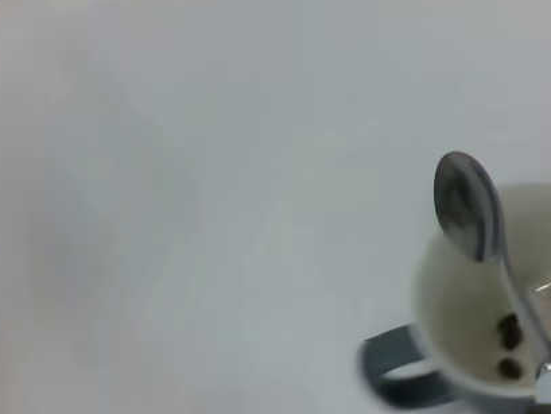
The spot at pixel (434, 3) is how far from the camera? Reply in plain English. About 45.1 cm from the camera.
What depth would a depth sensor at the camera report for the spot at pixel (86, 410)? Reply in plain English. About 46.2 cm from the camera.
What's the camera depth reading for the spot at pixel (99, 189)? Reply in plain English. It's 54.1 cm away.
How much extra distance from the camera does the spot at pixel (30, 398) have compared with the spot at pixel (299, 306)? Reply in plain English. My estimate is 7.8 cm.
